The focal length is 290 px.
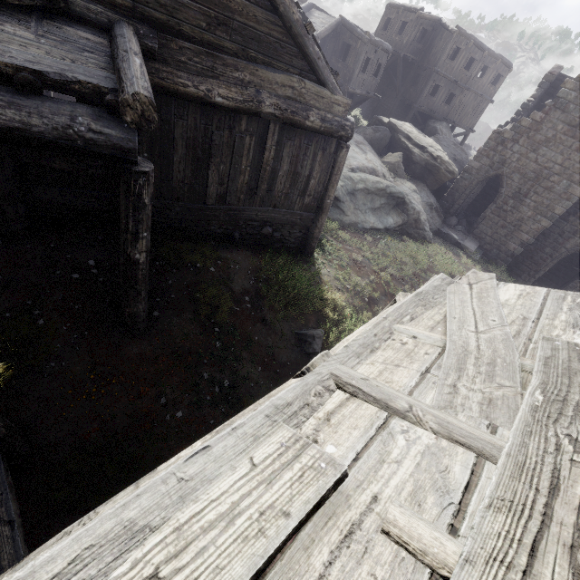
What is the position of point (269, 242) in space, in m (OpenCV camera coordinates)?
(-0.60, -1.40, 8.52)

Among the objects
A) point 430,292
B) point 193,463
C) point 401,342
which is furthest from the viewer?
point 430,292

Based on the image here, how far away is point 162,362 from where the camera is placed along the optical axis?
5738 millimetres

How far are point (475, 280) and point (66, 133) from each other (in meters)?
4.82

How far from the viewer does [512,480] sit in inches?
45.1

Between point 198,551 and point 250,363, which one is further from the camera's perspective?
point 250,363

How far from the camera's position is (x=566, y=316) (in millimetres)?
2619

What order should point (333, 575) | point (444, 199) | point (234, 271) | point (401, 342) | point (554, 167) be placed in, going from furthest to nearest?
point (444, 199) → point (554, 167) → point (234, 271) → point (401, 342) → point (333, 575)

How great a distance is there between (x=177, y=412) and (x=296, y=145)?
247 inches

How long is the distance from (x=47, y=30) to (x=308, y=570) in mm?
6024

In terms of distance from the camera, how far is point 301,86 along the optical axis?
19.8 feet

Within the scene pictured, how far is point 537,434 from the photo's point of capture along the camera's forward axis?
1298mm

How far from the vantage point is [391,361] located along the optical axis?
7.23 feet

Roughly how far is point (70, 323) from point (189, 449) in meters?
4.71

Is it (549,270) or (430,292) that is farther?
(549,270)

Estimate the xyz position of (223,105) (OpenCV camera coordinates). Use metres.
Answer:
(-1.30, -3.59, 5.64)

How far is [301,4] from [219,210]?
21.9m

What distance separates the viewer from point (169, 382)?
5.60 m

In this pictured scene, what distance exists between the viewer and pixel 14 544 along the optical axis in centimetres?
297

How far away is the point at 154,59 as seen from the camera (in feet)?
16.0

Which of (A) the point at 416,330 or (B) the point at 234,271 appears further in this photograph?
(B) the point at 234,271

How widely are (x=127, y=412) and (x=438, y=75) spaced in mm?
33282

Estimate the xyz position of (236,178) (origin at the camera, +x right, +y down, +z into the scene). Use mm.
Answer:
(-1261, -2596, 6781)
